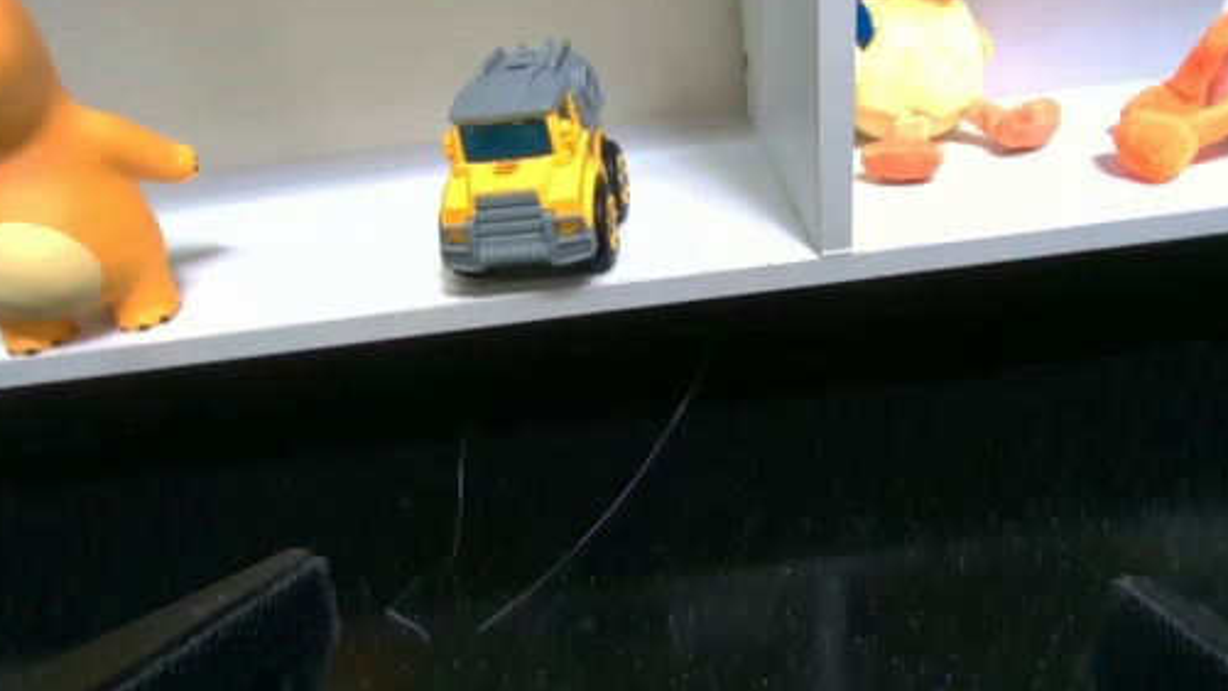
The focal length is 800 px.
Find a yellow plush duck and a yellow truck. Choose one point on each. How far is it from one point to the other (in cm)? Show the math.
Yellow plush duck: pixel (925, 47), depth ≈ 34.0 cm
Yellow truck: pixel (533, 211), depth ≈ 27.7 cm
Difference across the image ≈ 17.8 cm
Depth difference = 34.0 − 27.7 = 6.3 cm
Distance = √(difference across the image² + depth difference²) = √(17.8² + 6.3²) = 18.9 cm
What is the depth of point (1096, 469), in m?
0.317
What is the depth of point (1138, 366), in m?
0.370
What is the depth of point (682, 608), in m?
0.281
